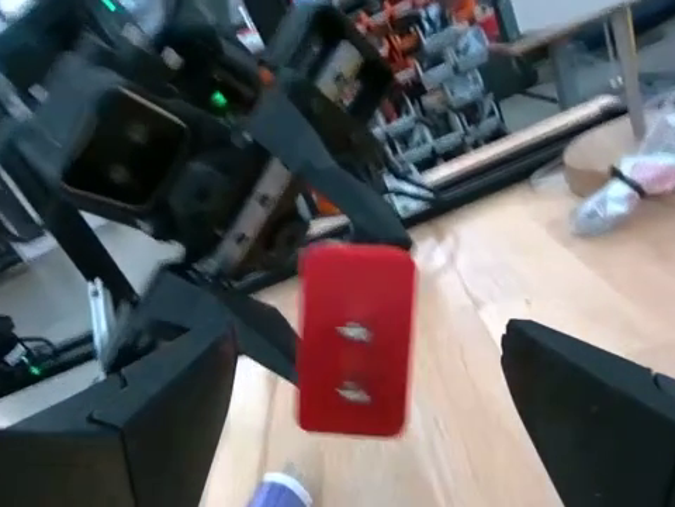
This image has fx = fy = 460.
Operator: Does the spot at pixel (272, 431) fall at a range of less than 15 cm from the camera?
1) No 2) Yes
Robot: 1)
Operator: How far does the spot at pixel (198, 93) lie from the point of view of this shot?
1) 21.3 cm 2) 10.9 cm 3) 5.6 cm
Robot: 1)
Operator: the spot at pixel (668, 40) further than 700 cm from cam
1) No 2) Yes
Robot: 1)
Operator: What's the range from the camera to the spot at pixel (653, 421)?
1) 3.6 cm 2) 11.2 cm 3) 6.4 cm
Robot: 3)
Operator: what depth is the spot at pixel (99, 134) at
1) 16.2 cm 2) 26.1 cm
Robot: 1)
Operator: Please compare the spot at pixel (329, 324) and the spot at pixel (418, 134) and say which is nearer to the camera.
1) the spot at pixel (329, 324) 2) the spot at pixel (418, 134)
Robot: 1)
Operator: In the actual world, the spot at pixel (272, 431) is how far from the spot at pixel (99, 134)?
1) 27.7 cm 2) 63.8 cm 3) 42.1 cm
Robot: 1)
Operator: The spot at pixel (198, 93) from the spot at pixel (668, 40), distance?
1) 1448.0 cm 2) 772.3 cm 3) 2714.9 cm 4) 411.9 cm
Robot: 4)
